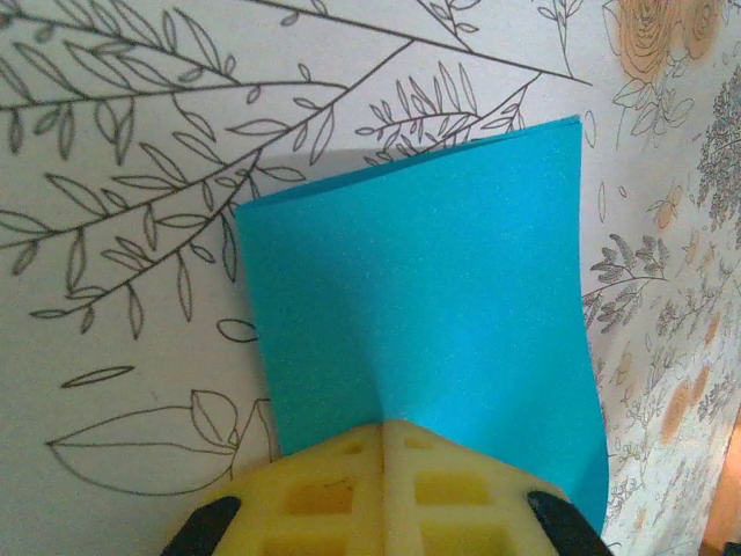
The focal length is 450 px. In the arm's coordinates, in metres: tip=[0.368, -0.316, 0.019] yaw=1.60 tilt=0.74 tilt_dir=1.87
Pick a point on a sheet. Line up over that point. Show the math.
Sheet: at (428, 266)
Where the gripper would land: (378, 441)
Error right in the picture ≈ 0.008 m
Error up in the picture ≈ 0.037 m
Picture right, in the arm's axes = (cos(yaw), sin(yaw)) = (cos(1.60), sin(1.60)) = (-0.029, 1.000)
Picture up, in the arm's axes = (-sin(yaw), cos(yaw)) = (-1.000, -0.029)
Move = error right × picture right + error up × picture up = 0.008 × (-0.029, 1.000) + 0.037 × (-1.000, -0.029) = (-0.037, 0.007) m
New position = tip + move = (0.368, -0.316) + (-0.037, 0.007) = (0.331, -0.309) m
Length of the move = √((-0.037)² + 0.007²) = 0.038 m
Lined up before the move (within 0.02 m)? 0.038 ≥ 0.02, so no
